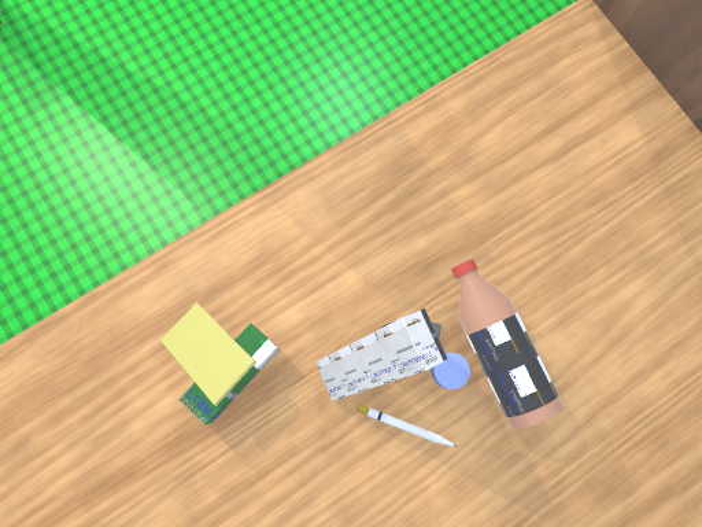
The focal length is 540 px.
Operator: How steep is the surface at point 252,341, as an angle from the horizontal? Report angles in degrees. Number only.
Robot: 0
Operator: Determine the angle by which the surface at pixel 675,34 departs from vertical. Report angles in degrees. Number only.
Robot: 0
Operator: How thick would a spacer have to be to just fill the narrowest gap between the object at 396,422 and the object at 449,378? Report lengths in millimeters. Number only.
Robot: 54
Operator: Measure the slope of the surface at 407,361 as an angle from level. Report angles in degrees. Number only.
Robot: 66
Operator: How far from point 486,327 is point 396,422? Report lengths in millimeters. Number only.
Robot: 156
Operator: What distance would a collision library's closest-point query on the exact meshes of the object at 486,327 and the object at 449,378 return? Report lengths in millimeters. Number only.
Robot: 13
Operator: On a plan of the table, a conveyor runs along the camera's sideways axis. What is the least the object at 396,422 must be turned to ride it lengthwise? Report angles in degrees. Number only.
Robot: 21
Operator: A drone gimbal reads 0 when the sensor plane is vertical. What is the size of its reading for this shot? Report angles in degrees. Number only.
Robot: 78
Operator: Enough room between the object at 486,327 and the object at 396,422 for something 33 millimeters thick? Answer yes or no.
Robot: Yes
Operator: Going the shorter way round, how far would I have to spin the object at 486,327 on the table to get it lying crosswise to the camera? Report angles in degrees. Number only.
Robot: 66
